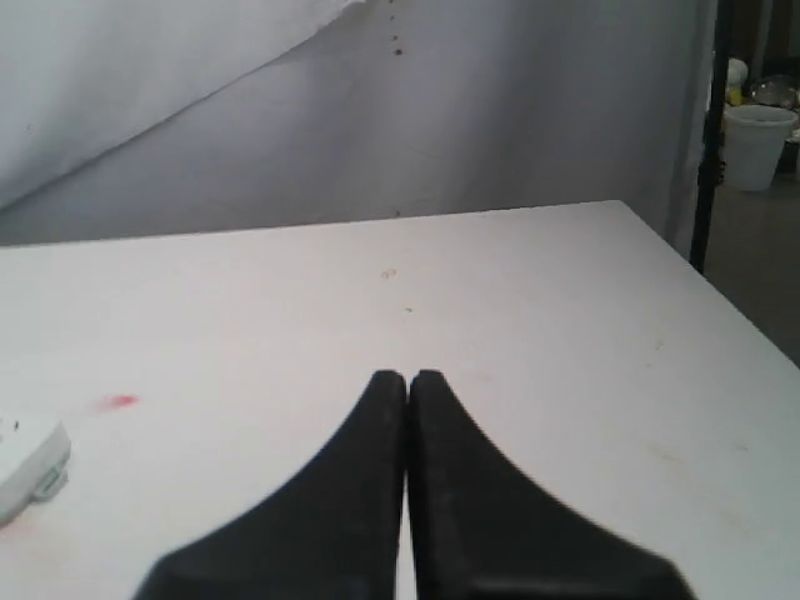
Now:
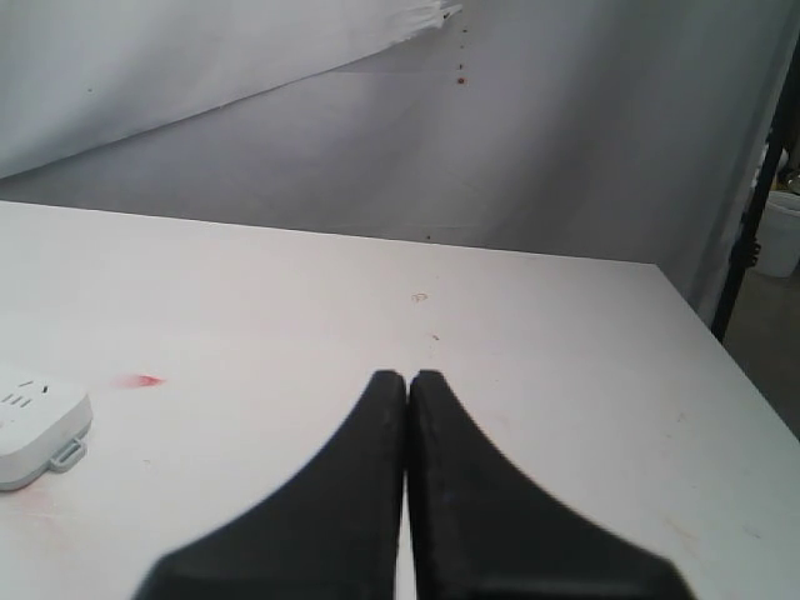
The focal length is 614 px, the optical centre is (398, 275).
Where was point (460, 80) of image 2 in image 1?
[397, 51]
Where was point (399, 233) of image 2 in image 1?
[367, 215]
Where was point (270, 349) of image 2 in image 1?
[243, 348]
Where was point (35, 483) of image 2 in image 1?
[20, 515]
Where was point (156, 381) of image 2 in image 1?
[131, 401]
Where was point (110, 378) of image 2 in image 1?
[85, 404]
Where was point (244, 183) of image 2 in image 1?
[203, 192]
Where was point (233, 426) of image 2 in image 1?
[213, 429]
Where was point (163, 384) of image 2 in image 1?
[137, 403]
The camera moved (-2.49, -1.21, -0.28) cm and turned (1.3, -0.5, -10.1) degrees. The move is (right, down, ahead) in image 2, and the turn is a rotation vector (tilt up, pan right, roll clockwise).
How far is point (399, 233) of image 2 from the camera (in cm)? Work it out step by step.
In image 1: (367, 215)
Lens distortion: small
Corrected for the turn = (367, 215) rotated by (-1.3, 0.5, 10.1) degrees = (382, 225)
Parallax in x = 382 − 399 = -17 px
Pixels from centre = 382 − 398 = -16 px
Depth = (focal length × move right − pixels from centre × move ahead) / parallax = (614 × (-2.49) − (-16) × (-0.28)) / (-17) = (-1528.86 − 4.48) / (-17) = -1533.34 / (-17) = 90.2 cm
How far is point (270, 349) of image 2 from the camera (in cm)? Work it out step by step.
In image 1: (243, 348)
Lens distortion: small
Corrected for the turn = (243, 348) rotated by (-1.3, 0.5, 10.1) degrees = (237, 334)
Parallax in x = 237 − 270 = -33 px
Pixels from centre = 237 − 398 = -161 px
Depth = (focal length × move right − pixels from centre × move ahead) / parallax = (614 × (-2.49) − (-161) × (-0.28)) / (-33) = (-1528.86 − 45.08) / (-33) = -1573.94 / (-33) = 47.7 cm
